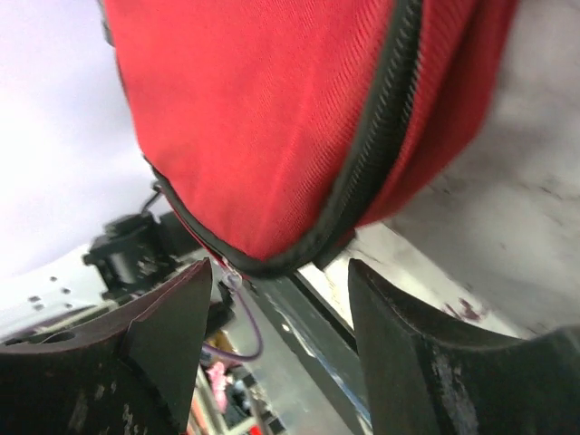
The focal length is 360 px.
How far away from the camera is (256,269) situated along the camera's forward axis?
15.5cm

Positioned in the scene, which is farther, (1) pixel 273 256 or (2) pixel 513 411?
(1) pixel 273 256

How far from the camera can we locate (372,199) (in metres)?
0.109

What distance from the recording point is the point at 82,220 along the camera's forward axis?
675mm

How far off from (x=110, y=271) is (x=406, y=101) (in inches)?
15.33

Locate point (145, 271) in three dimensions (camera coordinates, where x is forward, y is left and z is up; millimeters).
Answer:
(403, 168, -58)

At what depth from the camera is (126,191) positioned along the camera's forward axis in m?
0.693

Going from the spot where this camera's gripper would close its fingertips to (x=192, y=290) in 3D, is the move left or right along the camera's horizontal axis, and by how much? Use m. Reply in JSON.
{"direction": "left", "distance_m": 0.025}

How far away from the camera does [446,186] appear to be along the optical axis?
12.8cm

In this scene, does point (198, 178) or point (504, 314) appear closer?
point (504, 314)

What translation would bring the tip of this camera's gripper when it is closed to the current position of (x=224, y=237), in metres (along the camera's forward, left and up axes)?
(0.030, 0.029, 0.011)

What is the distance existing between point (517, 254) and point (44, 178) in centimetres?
70.3

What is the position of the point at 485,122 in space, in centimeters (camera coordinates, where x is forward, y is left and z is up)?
(10.6, -5.8, 2.9)

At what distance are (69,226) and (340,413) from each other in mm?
598

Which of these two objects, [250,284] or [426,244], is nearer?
[426,244]

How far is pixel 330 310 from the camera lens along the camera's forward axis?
0.272 m

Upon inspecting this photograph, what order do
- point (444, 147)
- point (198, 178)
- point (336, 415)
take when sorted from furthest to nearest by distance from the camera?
point (336, 415) → point (198, 178) → point (444, 147)

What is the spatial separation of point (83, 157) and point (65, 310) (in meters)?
0.340

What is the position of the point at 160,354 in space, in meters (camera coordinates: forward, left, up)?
(0.078, 0.029, -0.030)

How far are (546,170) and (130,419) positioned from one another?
0.388ft

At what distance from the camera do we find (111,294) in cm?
39.0

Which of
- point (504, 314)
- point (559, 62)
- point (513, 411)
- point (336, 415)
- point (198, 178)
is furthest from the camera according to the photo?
point (336, 415)

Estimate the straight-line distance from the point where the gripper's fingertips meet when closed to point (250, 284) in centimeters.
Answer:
30.2

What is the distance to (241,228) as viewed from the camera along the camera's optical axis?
163 mm

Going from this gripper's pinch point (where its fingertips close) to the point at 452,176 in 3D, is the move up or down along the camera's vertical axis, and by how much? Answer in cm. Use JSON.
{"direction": "up", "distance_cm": 3.5}

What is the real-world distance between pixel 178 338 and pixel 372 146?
0.071 m

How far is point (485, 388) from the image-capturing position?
38 millimetres
